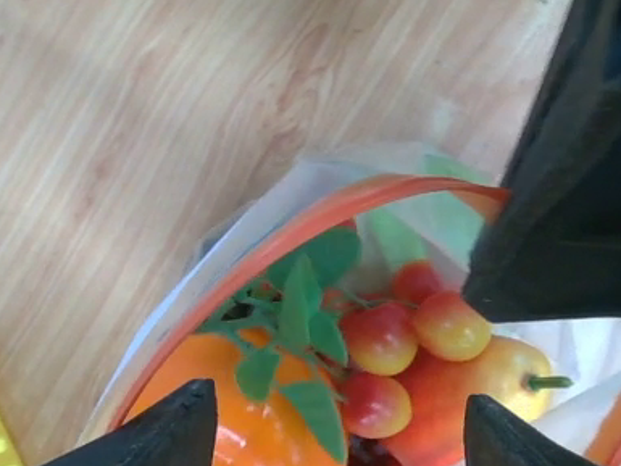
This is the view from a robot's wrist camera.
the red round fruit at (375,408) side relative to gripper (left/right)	right
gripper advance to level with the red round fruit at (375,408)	3 cm
